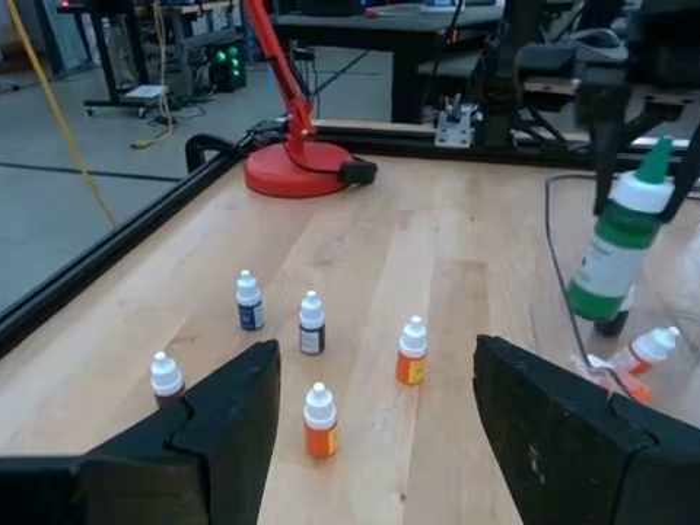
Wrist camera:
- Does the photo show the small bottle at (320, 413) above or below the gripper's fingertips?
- below
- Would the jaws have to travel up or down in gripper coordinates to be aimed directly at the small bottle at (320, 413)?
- down
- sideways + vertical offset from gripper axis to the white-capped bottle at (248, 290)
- left by 71 mm, down by 82 mm
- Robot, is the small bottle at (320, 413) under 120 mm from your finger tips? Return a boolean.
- false
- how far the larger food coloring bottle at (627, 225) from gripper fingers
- 239 mm
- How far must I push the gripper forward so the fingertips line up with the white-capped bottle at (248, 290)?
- 229 mm
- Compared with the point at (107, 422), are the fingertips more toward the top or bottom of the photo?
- top
